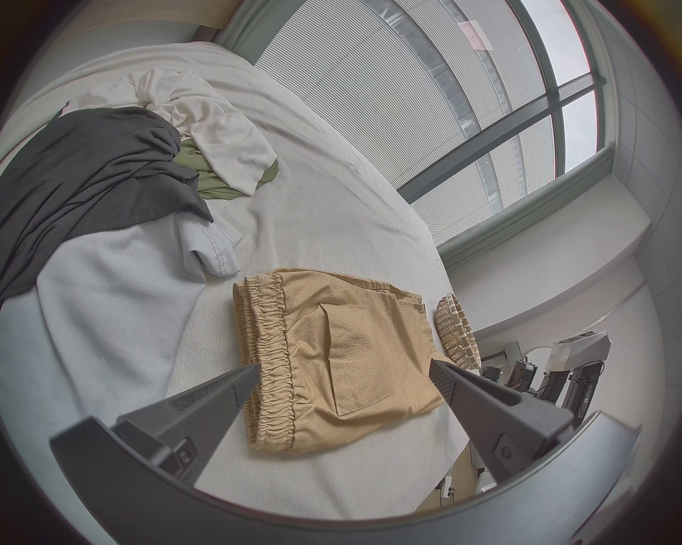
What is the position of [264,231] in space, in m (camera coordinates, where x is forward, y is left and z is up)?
(0.231, 0.100, 0.055)

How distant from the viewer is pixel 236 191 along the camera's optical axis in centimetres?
22.1

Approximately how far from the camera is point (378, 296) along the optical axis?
344 mm

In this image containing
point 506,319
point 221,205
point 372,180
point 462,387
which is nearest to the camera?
point 462,387

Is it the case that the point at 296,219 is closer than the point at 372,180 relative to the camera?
Yes

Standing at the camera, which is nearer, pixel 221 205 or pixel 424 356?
pixel 221 205

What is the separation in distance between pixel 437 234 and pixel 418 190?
1.866 feet

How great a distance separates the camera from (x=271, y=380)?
122 mm

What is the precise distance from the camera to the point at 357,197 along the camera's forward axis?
1.695 feet

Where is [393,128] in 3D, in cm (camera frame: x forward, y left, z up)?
(96.3, -34.2, 92.4)

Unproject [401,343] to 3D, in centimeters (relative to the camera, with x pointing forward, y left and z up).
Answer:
(34.8, -12.4, -14.3)

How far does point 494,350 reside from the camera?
170.5 cm

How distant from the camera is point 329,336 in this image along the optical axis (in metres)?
0.191

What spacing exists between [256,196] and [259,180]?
0.105ft

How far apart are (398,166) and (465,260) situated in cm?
126.1

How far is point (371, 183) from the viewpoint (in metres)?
0.736

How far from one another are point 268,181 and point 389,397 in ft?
1.214

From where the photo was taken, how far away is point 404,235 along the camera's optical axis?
712 millimetres

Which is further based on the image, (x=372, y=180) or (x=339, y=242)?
(x=372, y=180)

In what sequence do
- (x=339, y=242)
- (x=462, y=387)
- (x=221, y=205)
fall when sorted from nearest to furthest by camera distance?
(x=462, y=387) → (x=221, y=205) → (x=339, y=242)

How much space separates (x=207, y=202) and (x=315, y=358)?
0.218 metres

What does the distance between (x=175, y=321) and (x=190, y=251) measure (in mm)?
59

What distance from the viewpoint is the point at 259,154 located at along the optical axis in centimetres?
25.2
